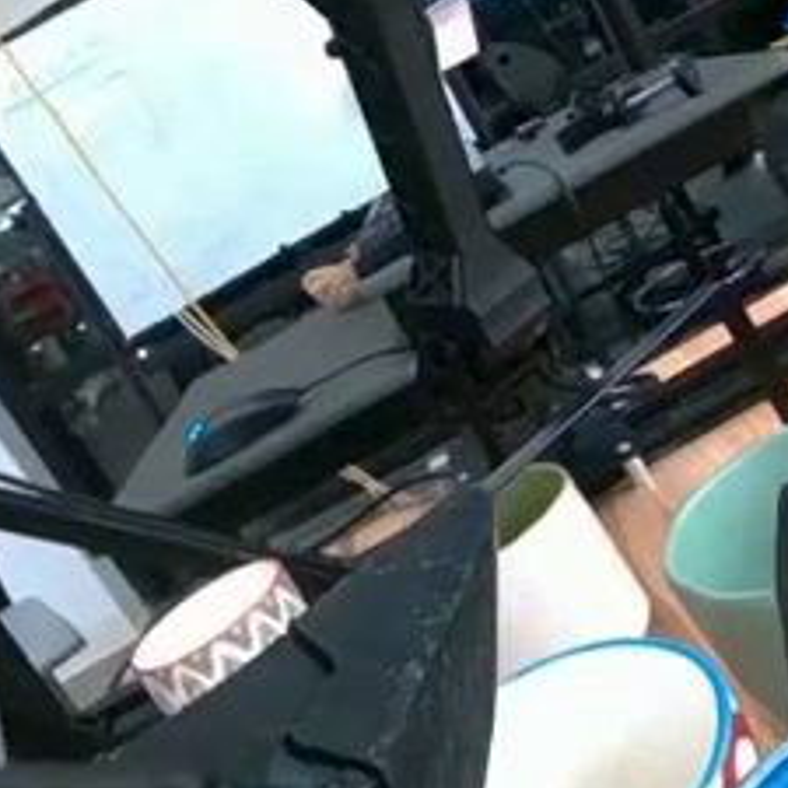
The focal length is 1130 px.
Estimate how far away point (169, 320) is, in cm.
296.9
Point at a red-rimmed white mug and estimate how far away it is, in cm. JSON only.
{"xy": [243, 611], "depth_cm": 52.2}
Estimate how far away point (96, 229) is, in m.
2.889
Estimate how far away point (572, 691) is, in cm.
25.4
